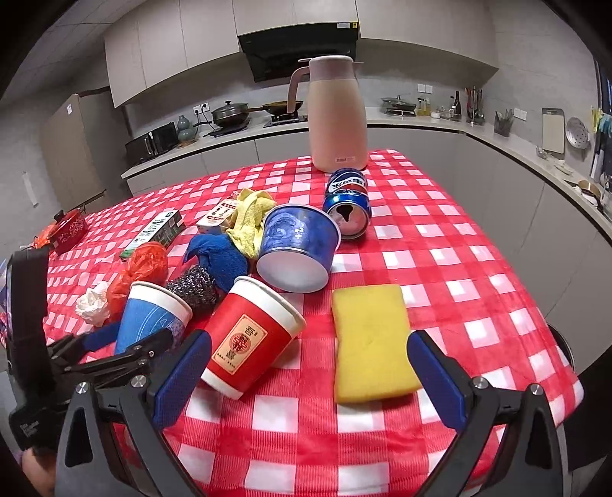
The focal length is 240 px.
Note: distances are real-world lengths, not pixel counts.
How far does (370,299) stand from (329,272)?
0.045 m

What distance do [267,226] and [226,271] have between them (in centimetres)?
6.4

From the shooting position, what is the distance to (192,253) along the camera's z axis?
26.0 centimetres

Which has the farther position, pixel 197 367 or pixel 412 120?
pixel 412 120

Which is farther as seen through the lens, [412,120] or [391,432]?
[412,120]

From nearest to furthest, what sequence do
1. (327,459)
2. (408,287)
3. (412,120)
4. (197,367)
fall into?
(197,367), (327,459), (408,287), (412,120)

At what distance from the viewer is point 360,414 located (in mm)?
144

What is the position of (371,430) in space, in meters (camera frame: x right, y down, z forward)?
(0.046, 0.120, 0.133)

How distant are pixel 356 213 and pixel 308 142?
58.55 inches

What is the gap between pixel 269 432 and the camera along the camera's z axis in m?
0.140

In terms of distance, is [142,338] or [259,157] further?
[259,157]

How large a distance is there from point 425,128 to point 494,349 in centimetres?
184.8

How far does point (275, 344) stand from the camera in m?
0.159

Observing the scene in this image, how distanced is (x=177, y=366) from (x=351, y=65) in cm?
52.7

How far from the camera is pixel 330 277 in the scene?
0.254 metres

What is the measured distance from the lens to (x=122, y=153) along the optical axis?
1.618m

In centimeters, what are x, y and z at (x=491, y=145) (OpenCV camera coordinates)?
(128.0, -82.5, 110.7)

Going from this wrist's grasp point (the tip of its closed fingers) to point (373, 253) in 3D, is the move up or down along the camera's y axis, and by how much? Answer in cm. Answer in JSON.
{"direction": "up", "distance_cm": 4.8}

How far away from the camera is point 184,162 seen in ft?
5.157

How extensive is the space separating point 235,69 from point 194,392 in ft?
7.649

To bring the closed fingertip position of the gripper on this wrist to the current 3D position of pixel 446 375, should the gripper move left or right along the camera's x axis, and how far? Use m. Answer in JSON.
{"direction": "right", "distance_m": 0.053}

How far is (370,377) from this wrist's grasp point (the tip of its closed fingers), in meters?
0.063

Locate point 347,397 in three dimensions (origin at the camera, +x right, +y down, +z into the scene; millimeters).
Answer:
(27, 92, 141)

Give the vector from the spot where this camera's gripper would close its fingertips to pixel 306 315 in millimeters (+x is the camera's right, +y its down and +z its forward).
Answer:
(-3, 13, 91)

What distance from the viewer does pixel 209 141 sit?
1.552 metres

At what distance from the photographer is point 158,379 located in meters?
0.067

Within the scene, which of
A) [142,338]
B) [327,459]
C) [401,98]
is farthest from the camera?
[401,98]
